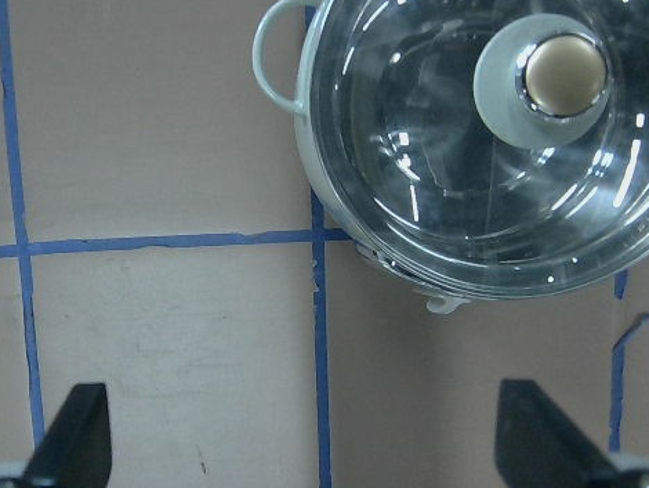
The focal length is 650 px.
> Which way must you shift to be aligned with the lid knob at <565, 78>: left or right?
right
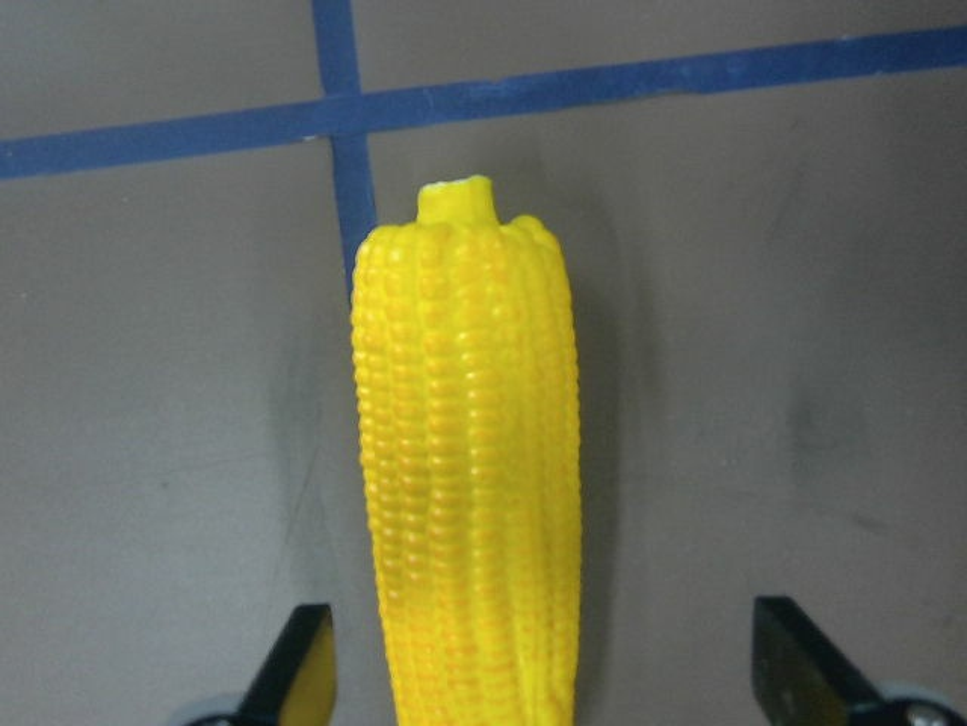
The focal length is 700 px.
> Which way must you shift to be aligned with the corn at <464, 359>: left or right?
left
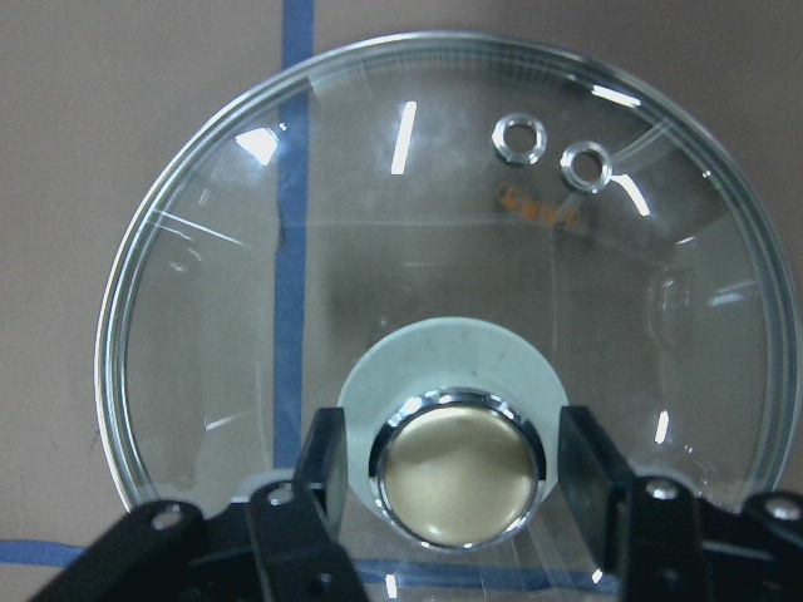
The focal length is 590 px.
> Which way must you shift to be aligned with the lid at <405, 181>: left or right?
left
